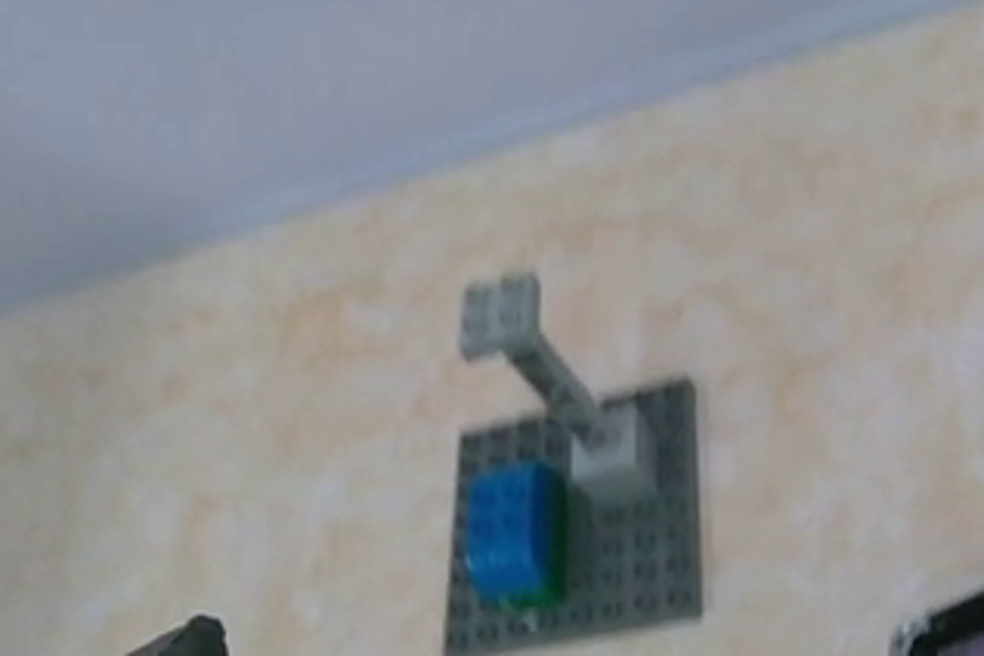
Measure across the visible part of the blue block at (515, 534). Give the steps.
True size ≈ 6.3 cm
Edge pixels: (515, 465), (515, 604)
Apparent size = 604 - 465 = 139 px
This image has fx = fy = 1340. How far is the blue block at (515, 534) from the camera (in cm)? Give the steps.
Distance = focal length * true size / apparent size = 1340 * 6.3 / 139 = 60.7 cm
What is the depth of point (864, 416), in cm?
61.8
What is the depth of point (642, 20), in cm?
76.3
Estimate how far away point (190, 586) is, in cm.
73.0
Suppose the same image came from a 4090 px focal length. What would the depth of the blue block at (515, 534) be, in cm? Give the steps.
Distance = focal length * true size / apparent size = 4090 * 6.3 / 139 = 185.4 cm
